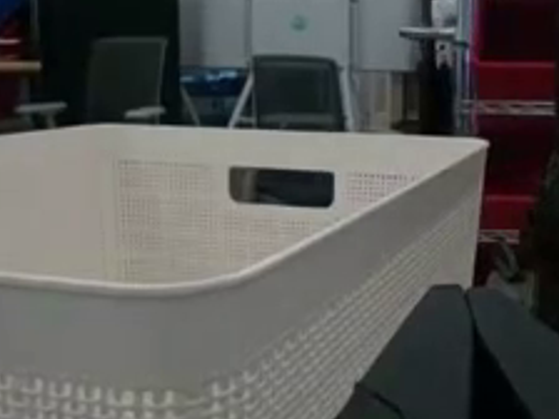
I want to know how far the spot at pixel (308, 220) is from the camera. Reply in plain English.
Approximately 22.3 inches.

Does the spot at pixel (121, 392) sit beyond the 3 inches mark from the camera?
Yes.

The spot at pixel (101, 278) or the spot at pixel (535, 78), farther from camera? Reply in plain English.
My answer is the spot at pixel (535, 78).

